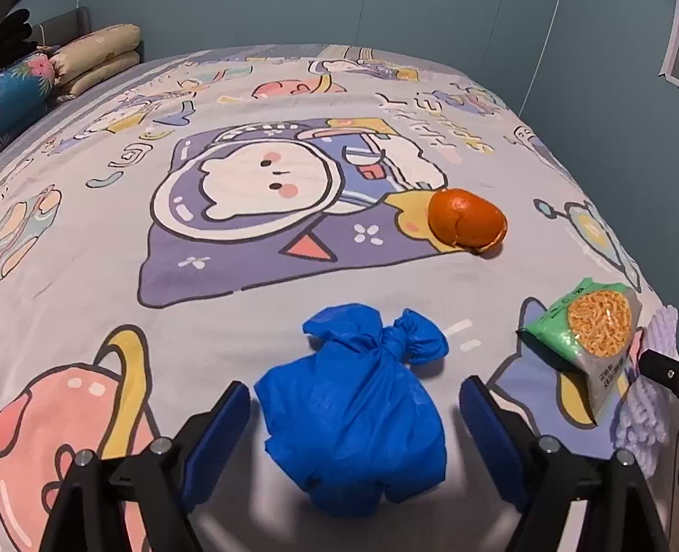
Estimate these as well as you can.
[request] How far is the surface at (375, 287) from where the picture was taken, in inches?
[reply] Roughly 6.8 inches.
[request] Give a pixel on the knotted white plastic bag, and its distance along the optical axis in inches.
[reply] I can't spot any knotted white plastic bag.
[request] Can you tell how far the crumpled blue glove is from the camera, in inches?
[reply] Close to 3.6 inches.
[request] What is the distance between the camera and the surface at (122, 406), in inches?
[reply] Roughly 4.3 inches from the viewpoint.
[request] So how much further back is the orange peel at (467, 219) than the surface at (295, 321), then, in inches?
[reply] The orange peel at (467, 219) is 1.6 inches farther back.
